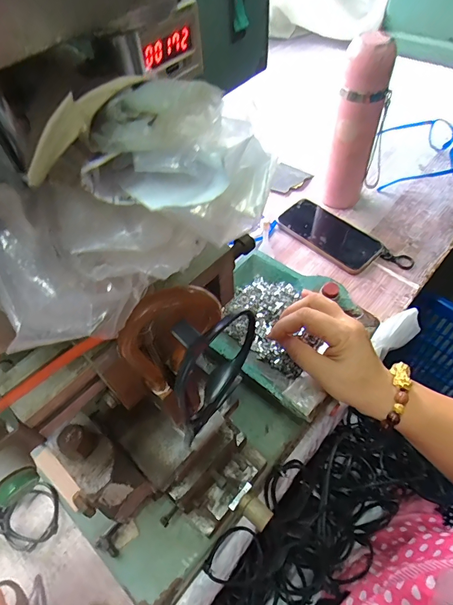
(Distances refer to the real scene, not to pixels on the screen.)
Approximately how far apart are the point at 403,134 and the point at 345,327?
55.0cm

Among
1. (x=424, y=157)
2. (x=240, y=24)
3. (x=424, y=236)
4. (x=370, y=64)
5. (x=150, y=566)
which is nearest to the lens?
(x=240, y=24)

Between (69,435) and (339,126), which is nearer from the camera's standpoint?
(69,435)

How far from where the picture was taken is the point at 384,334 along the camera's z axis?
488mm

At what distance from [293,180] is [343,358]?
1.438ft

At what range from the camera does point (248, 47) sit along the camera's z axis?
0.253 meters

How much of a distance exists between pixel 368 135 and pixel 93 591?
65.5 cm

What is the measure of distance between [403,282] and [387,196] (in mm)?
200

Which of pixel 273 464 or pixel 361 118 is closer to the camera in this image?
pixel 273 464

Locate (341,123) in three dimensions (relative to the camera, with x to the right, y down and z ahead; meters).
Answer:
(0.162, -0.253, 0.528)

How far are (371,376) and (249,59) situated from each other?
0.275 meters

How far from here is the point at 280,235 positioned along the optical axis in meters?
0.611

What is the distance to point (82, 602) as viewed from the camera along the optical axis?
35.2cm

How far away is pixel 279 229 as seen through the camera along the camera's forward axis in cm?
61.3

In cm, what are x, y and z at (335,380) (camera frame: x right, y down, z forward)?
(10.2, 7.2, 34.9)

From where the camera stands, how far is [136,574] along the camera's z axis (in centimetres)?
32.8

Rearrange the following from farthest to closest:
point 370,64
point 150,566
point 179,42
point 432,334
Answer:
point 432,334 > point 370,64 > point 150,566 > point 179,42

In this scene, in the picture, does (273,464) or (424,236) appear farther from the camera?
(424,236)

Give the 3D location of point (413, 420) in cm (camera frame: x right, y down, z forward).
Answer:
(17.1, 10.7, 34.2)

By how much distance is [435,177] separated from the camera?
647mm

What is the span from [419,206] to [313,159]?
19.7 centimetres

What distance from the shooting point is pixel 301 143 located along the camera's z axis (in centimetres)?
66.7

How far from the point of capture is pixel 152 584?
32.4 centimetres
